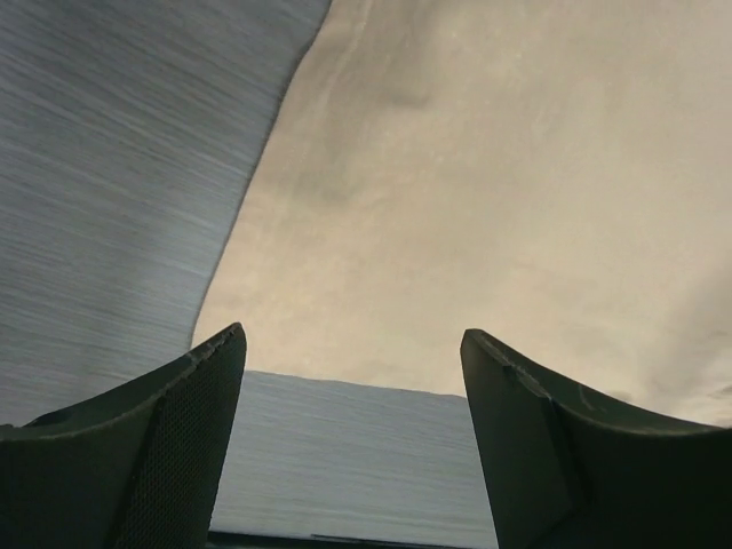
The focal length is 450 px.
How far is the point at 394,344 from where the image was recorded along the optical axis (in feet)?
1.106

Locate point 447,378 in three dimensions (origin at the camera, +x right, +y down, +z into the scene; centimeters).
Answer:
(6.6, 8.3, 36.7)

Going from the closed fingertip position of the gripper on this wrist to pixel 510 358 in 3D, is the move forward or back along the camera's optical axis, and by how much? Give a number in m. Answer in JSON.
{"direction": "back", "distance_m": 0.040}

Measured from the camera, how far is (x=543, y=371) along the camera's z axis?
0.099 m

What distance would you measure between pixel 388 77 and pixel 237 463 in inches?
11.48

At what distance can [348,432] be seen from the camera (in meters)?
0.360

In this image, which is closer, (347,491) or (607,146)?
(607,146)

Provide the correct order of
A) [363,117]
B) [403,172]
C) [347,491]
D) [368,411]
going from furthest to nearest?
[347,491], [368,411], [403,172], [363,117]

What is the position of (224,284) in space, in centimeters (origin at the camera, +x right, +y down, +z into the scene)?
(-8.8, 0.4, 27.8)

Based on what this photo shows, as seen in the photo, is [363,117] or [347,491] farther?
[347,491]

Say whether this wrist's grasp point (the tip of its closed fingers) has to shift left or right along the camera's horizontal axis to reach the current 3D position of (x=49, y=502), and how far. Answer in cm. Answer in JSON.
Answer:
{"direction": "left", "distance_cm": 3.7}

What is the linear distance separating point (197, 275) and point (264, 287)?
4.1 cm

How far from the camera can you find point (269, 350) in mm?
307

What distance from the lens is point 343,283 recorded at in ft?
0.992

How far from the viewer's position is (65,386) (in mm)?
274

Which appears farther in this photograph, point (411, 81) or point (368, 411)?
point (368, 411)

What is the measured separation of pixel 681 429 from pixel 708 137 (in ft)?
1.260

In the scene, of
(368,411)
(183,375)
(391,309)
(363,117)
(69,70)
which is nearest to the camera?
(183,375)

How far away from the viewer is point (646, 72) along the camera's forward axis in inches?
12.14

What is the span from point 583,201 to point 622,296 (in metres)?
0.111

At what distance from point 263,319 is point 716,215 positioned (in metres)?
0.393

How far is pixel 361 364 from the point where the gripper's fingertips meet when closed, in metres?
0.192

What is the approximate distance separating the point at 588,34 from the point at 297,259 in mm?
235

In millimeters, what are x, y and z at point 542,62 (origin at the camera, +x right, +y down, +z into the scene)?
(111, -136, 282)

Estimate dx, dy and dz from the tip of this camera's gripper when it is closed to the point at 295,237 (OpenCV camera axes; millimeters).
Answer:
(-41, -43, 130)

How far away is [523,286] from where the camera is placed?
352 millimetres

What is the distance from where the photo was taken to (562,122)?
30.4 centimetres
